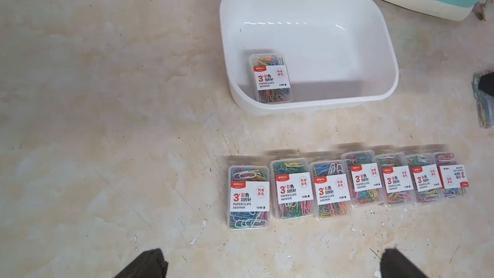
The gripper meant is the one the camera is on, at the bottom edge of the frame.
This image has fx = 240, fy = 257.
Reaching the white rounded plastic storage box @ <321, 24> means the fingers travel 9.1 cm right, 4.7 cm up and 36.8 cm forward.
